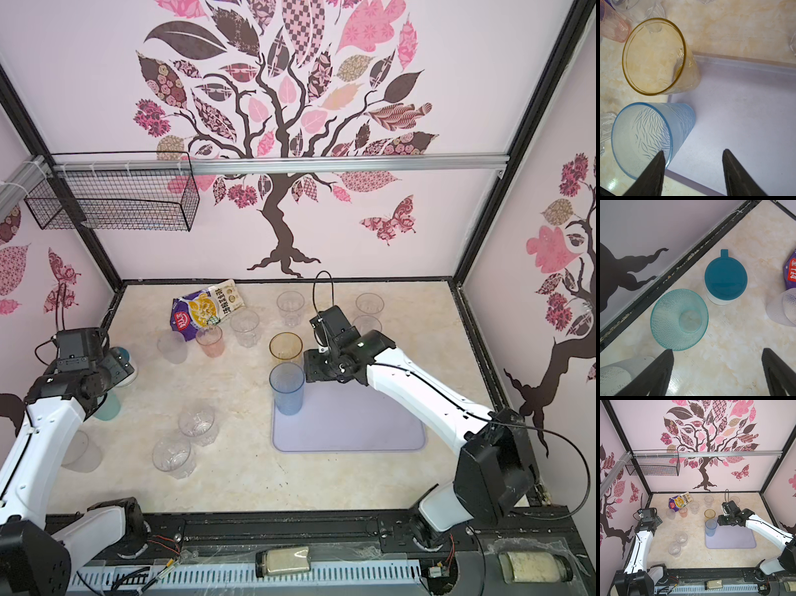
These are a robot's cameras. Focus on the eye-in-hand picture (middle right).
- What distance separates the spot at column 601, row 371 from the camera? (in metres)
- 0.174 m
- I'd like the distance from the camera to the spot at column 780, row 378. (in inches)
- 2.5 in
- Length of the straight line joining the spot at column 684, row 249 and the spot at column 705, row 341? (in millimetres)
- 260 mm
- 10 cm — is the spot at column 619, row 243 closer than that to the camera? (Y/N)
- N
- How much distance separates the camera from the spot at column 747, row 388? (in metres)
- 0.232 m
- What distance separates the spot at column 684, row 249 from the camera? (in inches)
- 13.8 in
